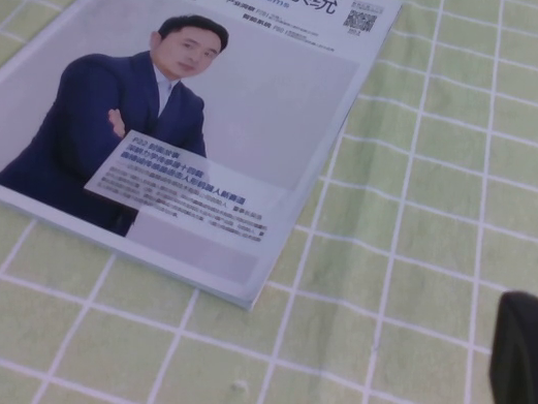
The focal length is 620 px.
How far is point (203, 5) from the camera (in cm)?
47.6
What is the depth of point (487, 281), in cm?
35.6
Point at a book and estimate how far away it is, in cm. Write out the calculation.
Position in the image: (164, 125)
Opposite edges: (38, 34), (328, 157)
Apparent span = √((328 − 38)² + (157 − 34)²) = 315 px
Physical span ≈ 21.9 cm
Distance = focal length × physical span ÷ apparent span = 620 × 21.9 ÷ 315 = 43.1 cm
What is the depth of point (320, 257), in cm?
35.2
